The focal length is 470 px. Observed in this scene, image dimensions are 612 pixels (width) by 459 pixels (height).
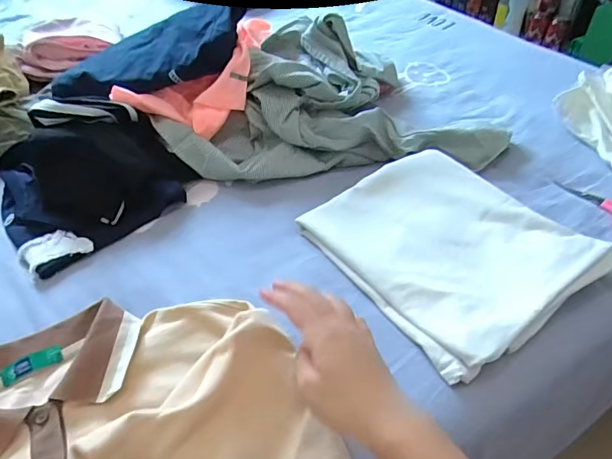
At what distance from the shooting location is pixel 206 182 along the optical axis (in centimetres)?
61.2

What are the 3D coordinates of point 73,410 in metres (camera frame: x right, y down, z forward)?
(-0.199, 0.154, 0.393)

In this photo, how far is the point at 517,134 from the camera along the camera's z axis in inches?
26.06

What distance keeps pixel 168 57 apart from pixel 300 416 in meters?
0.491

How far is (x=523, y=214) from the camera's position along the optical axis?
51.3cm

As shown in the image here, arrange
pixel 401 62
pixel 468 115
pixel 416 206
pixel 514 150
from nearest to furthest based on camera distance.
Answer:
pixel 416 206 < pixel 514 150 < pixel 468 115 < pixel 401 62

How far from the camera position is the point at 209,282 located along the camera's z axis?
49.7 cm

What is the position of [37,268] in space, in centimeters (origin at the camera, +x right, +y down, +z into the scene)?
(-29.5, 4.3, 50.7)

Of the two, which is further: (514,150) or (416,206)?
(514,150)

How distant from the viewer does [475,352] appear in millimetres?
399

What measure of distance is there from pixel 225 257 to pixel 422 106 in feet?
1.365

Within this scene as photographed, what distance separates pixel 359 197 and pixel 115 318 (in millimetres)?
292

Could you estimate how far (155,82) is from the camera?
0.623 m

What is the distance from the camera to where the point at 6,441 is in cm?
37.6

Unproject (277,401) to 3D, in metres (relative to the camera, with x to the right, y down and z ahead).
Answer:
(-0.023, 0.137, 0.370)

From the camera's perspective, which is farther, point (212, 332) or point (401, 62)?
point (401, 62)

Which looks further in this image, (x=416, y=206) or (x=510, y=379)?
(x=416, y=206)

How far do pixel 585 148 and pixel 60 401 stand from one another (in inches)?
26.76

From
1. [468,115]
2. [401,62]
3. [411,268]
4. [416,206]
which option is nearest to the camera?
[411,268]

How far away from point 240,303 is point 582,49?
53.70 inches

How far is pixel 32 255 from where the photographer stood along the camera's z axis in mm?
520

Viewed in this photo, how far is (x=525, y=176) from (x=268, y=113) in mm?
337

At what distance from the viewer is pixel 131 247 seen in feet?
1.768
